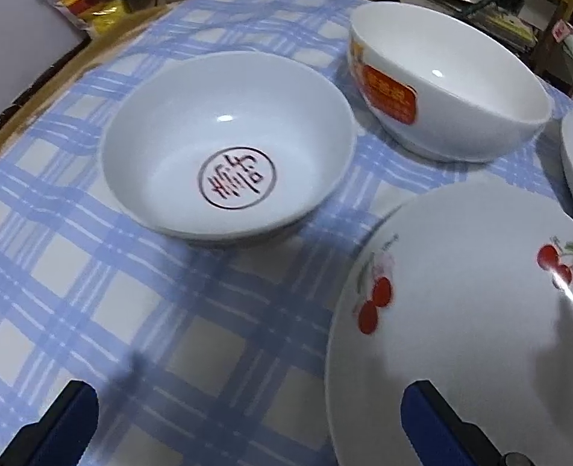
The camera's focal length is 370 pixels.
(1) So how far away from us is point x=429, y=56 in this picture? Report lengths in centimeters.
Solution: 24.2 cm.
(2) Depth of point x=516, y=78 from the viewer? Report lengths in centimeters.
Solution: Somewhere near 21.3 cm.
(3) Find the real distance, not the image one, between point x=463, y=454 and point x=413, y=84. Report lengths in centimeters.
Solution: Somewhere around 16.0 cm.
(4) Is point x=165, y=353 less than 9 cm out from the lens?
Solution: no
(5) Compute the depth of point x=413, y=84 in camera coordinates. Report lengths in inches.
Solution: About 6.6 in from the camera.
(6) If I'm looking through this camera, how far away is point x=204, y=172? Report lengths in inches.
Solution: Somewhere near 7.8 in.
